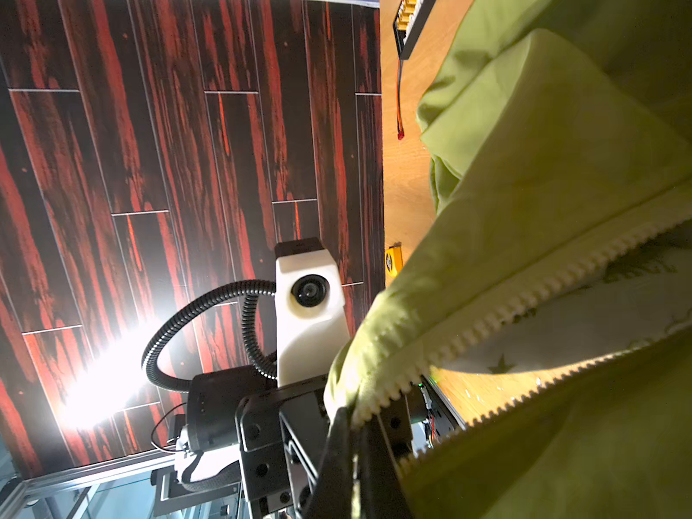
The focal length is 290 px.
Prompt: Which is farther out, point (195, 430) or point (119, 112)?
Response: Point (119, 112).

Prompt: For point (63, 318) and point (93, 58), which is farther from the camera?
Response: Point (63, 318).

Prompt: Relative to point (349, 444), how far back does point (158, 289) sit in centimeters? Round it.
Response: 62 cm.

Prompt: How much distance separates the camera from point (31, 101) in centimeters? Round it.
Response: 57 cm.

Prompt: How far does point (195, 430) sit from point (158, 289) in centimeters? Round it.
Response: 59 cm.

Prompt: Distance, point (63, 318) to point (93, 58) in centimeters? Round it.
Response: 52 cm.

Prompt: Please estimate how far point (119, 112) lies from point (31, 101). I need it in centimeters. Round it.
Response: 14 cm.

